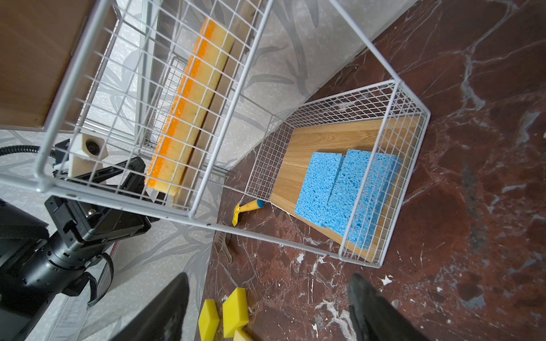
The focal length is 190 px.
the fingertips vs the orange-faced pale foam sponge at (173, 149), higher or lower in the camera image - lower
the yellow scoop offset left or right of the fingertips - 0.02 metres to the left
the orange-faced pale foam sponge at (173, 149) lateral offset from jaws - 0.06 metres to the left
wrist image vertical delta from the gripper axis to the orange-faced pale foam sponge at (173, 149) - 0.04 metres up
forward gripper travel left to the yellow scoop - 0.38 metres
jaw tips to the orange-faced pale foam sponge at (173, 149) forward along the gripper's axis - 0.06 metres
